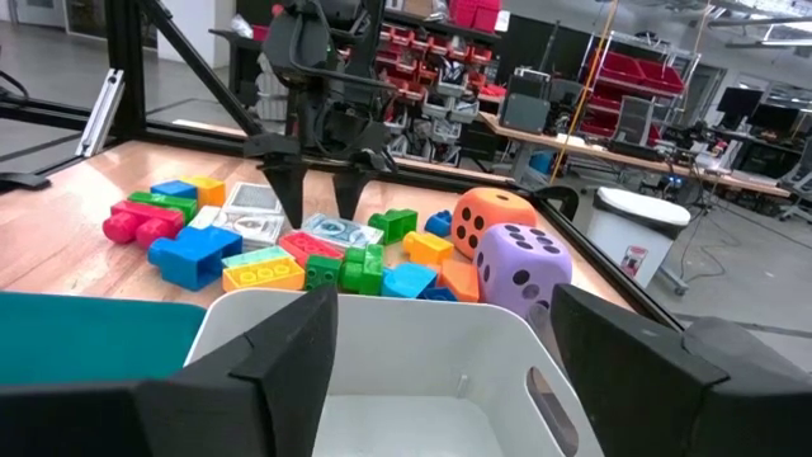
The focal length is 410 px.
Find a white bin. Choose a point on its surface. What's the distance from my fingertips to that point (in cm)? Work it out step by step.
Where the fingertips would meet: pixel (447, 300), depth ~ 10.9 cm
White bin: pixel (638, 222), depth ~ 200.0 cm
Forward = object depth - fingertip depth = 200.0 - 10.9 = 189.1 cm
Right of the fingertips ~ 112.4 cm
Down from the fingertips ~ -5.7 cm
Total distance = sqrt(forward**2 + right**2 + down**2) = sqrt(189.1**2 + 112.4**2 + (-5.7)**2) = 220.1 cm
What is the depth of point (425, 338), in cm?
27.8
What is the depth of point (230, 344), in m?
0.071
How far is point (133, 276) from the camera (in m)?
0.358
